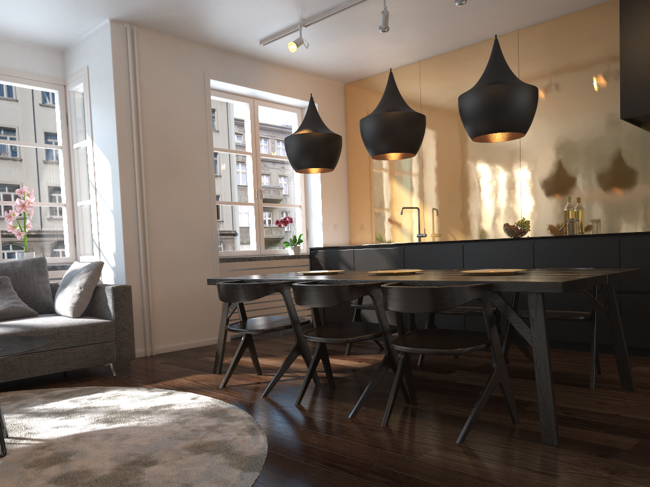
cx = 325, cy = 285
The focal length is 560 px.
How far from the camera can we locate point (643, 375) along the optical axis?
344 centimetres

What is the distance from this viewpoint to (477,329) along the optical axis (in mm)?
4838

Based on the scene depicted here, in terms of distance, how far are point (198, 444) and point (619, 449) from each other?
1.76m

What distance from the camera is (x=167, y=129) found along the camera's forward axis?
4949 millimetres

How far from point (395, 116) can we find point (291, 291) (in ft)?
9.98

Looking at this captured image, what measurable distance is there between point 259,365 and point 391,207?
2792 mm

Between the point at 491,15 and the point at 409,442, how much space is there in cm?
395

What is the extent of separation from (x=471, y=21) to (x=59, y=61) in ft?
12.3

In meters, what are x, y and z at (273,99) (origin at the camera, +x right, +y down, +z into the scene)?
(-0.55, -2.00, 6.02)

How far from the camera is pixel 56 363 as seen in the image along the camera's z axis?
374cm

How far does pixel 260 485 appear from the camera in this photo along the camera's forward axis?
2.03m

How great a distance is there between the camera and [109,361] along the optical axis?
13.1 feet

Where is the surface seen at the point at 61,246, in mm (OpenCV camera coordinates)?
(-23364, -3439, 49845)

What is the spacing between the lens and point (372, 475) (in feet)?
6.82

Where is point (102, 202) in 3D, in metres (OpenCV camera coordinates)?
(-1.93, -0.72, 4.88)

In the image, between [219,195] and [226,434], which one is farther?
[219,195]

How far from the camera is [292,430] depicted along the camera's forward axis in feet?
8.67

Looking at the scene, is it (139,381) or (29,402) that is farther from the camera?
(139,381)

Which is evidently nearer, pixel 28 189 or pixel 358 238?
pixel 358 238

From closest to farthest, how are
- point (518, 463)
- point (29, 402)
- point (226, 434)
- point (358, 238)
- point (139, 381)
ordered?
1. point (518, 463)
2. point (226, 434)
3. point (29, 402)
4. point (139, 381)
5. point (358, 238)

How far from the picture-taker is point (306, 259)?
20.3 feet

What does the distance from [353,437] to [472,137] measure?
1.69 metres

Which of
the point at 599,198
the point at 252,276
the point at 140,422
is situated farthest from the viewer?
the point at 599,198
